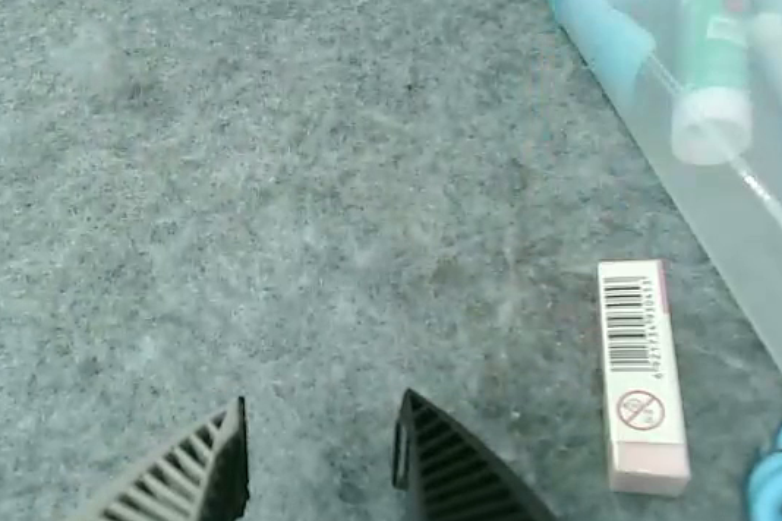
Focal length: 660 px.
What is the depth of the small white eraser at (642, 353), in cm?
15.9
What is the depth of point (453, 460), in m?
0.108
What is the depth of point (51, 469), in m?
0.169
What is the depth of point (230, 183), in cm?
20.0
